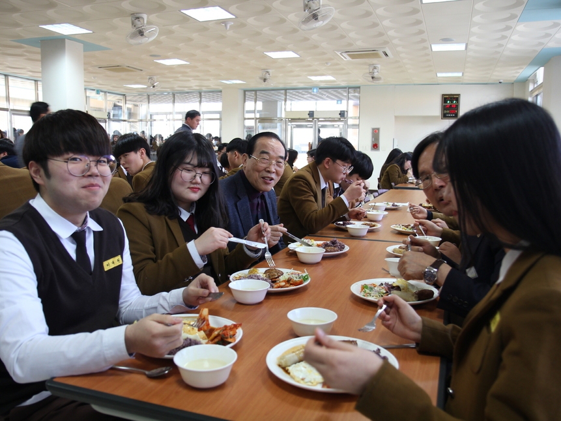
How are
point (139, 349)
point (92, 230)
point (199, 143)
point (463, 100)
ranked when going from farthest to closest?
point (463, 100)
point (199, 143)
point (92, 230)
point (139, 349)

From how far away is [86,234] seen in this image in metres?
1.37

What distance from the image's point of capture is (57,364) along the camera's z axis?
1023 mm

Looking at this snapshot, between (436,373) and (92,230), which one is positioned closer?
(436,373)

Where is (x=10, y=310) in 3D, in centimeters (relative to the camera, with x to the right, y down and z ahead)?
(-67, 25, 105)

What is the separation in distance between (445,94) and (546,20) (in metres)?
6.13

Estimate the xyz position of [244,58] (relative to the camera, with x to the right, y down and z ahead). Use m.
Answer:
(-0.80, -3.35, 9.42)

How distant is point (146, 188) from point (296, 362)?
126cm

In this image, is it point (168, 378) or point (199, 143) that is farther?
point (199, 143)

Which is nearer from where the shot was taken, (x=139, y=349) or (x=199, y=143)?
(x=139, y=349)

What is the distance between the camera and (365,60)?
928 cm

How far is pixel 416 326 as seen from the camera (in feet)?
4.06

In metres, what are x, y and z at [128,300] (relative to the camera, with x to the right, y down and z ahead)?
(-0.55, 0.33, 1.54)

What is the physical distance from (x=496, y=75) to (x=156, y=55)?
333 inches

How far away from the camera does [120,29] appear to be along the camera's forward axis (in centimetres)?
721

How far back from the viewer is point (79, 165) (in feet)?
4.27

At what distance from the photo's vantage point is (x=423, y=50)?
27.7 ft

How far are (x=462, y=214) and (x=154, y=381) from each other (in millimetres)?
800

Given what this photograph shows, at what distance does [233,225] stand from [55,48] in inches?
282

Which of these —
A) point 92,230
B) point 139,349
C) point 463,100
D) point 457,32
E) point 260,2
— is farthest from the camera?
point 463,100

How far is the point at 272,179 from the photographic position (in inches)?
110

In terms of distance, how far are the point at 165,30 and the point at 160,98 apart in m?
8.84

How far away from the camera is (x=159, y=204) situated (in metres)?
1.97
